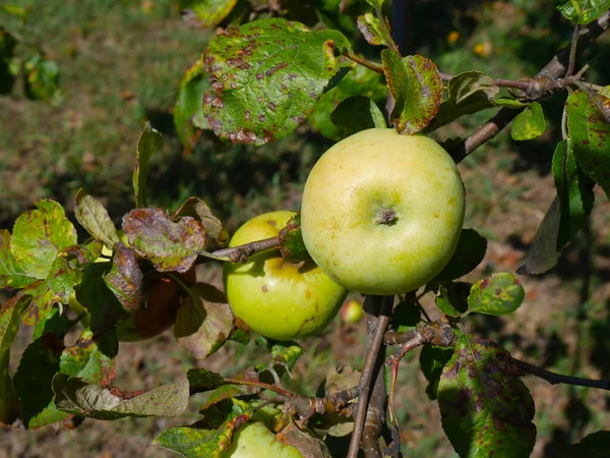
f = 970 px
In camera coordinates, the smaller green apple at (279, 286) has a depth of 52.3 cm.
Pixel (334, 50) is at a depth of 45.5 cm.
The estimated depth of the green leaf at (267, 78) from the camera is 44.1 cm.
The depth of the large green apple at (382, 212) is 45.0 cm.
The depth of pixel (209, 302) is 53.3 cm.
